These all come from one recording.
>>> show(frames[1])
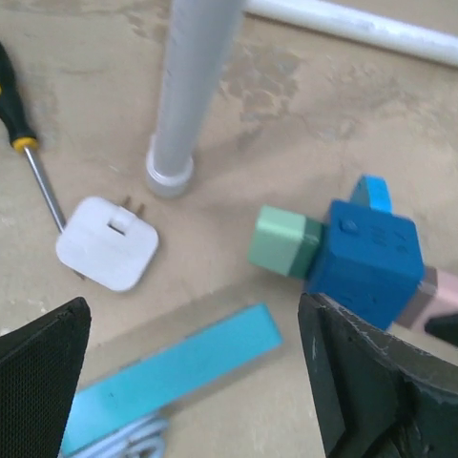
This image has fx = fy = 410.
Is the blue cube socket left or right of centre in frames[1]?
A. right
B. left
A
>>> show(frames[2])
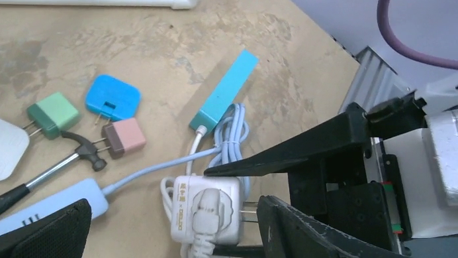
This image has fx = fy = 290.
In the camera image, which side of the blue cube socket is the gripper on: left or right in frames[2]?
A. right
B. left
A
